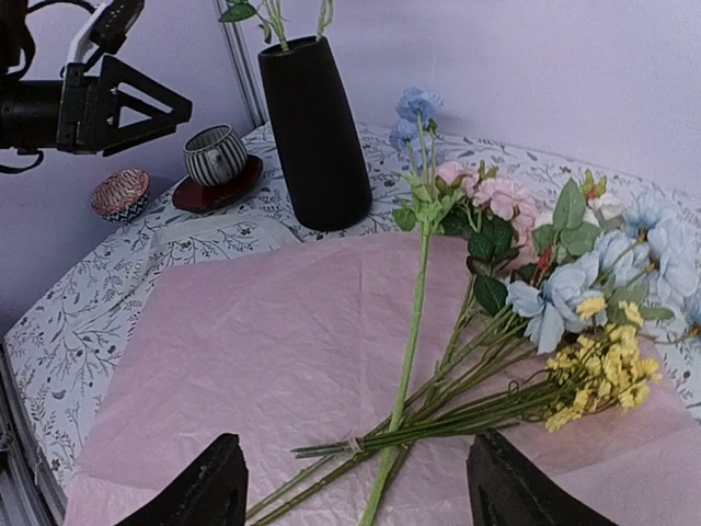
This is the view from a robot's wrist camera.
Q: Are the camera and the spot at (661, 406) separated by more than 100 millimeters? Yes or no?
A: Yes.
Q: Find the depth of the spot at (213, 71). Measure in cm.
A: 67.8
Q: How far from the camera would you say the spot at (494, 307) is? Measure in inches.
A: 11.3
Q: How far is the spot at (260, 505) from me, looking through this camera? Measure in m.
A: 0.224
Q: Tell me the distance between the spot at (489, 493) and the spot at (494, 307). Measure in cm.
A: 23.8
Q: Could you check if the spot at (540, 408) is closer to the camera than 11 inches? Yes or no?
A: Yes.
